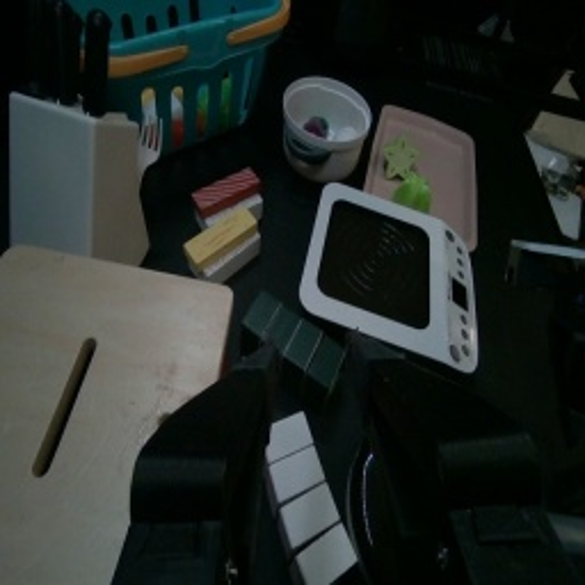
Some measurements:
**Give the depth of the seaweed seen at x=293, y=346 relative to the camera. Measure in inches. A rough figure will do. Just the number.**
13

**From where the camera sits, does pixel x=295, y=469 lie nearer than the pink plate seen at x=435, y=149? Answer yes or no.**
yes

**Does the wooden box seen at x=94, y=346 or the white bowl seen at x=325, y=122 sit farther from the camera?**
white bowl

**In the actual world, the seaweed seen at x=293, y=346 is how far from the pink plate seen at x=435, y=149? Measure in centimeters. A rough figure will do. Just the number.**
40

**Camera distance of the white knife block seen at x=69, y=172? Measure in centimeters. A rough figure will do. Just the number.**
29

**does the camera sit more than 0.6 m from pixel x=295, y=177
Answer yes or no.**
no

